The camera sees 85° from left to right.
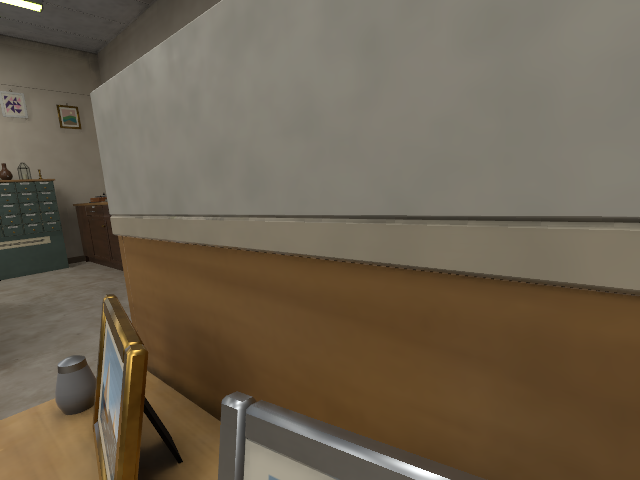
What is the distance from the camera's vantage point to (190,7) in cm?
355.3

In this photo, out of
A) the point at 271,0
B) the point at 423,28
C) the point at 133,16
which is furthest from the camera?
the point at 133,16

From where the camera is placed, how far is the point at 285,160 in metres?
0.28

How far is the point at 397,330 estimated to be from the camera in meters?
0.24

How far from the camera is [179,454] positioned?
0.37 m

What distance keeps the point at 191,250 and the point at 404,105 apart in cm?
30.5

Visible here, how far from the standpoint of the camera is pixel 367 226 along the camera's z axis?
0.24 metres

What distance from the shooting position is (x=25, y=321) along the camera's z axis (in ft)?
8.96

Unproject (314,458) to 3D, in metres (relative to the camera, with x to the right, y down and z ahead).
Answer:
(-0.002, 0.096, 0.156)

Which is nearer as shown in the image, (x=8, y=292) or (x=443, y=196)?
(x=443, y=196)

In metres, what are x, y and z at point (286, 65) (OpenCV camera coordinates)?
(-0.025, -0.132, 0.266)

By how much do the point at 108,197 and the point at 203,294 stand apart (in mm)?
275

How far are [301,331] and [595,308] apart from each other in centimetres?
21.1

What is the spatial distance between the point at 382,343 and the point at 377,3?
0.724ft

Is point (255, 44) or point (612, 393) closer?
point (612, 393)

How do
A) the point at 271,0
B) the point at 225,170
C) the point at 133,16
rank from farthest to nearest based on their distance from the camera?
the point at 133,16, the point at 225,170, the point at 271,0

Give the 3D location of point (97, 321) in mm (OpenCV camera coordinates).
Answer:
(-1653, 605, 2618)

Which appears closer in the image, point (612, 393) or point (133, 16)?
point (612, 393)

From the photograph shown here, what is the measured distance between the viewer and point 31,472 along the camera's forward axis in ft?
1.17

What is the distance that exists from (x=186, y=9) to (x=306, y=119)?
4260mm

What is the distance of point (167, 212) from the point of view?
0.43 meters

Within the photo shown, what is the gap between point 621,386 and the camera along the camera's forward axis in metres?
0.17

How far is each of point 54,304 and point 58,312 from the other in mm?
319
